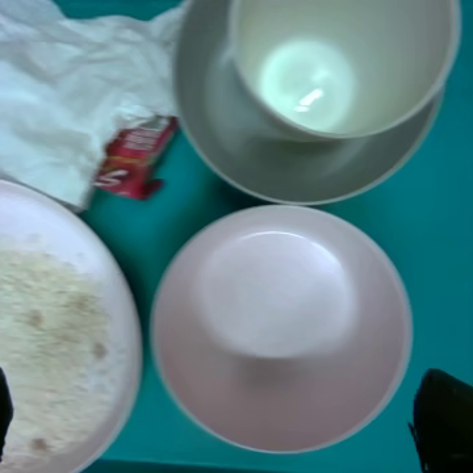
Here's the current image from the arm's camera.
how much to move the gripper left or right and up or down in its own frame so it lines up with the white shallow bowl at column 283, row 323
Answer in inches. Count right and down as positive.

+1.6, +3.0

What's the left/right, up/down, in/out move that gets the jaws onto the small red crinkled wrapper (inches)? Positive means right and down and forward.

-1.7, -0.7, +6.1

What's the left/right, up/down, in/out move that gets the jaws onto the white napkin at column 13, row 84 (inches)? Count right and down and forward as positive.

-3.6, -2.1, +5.4

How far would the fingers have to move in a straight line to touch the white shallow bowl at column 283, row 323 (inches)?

6.1

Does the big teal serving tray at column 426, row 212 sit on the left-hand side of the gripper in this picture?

no

